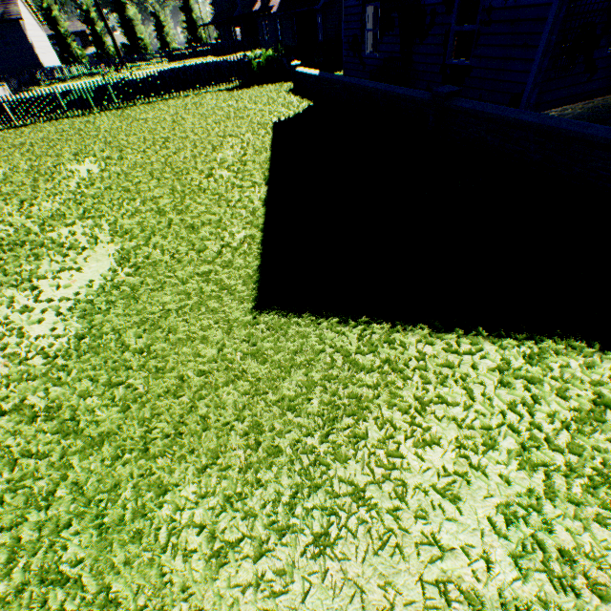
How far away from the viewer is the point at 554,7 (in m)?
6.47

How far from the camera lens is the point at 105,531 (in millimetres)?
2164

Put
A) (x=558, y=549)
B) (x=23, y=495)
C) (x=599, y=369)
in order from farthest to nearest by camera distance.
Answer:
(x=599, y=369) → (x=23, y=495) → (x=558, y=549)

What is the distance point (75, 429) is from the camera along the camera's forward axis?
9.10 feet

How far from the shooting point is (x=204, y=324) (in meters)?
3.56

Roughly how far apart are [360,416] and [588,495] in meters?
1.57

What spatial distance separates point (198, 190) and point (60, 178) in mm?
4762

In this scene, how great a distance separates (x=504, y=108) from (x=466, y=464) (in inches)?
254

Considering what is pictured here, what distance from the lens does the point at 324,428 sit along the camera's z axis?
257 centimetres

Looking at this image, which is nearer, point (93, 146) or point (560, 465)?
point (560, 465)

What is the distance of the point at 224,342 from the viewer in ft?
11.0

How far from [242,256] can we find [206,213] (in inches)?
70.4

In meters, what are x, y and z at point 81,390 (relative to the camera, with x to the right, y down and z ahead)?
(-2.23, 0.85, 3.04)

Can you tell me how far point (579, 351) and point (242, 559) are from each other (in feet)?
10.8

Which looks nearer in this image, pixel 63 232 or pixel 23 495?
pixel 23 495

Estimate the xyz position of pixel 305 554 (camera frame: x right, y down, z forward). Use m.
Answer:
(0.00, 1.62, 2.00)

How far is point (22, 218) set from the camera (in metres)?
6.71

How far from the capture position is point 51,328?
150 inches

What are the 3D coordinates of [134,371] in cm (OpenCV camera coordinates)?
(-181, 70, 322)

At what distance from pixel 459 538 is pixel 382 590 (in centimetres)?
58

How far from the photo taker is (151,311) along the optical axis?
3.81m

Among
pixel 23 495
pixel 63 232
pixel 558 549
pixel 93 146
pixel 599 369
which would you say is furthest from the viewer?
pixel 93 146
